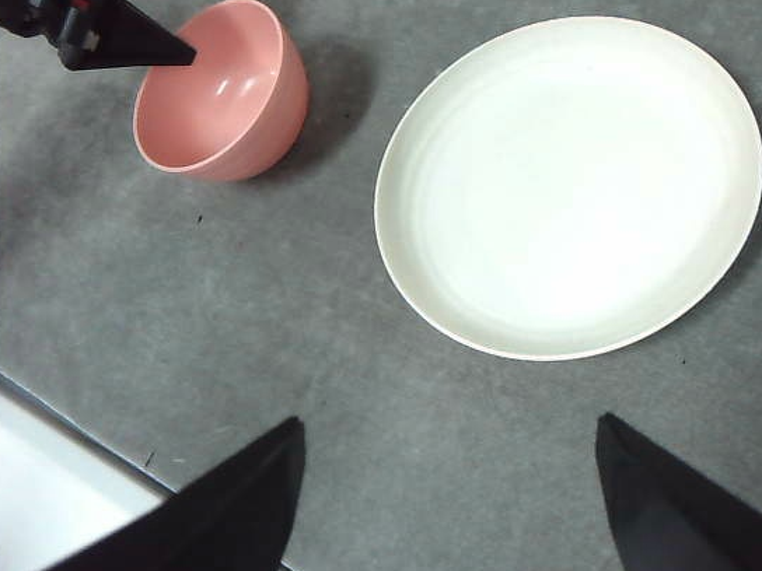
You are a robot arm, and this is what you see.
Taken left-right from the claw, the bowl at pixel (x=219, y=118) is located 16.1 cm to the left.
The forward offset of the white plate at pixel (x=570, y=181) from the gripper's fingertips along the gripper's axis is 24.3 cm.
For the fingers to point right at the bowl at pixel (x=219, y=118), the wrist-cam view says move up.
Only counting the approach direction, the bowl at pixel (x=219, y=118) is forward of the fingertip plane by 35.1 cm.
Relative to the gripper, the white plate is on the right.
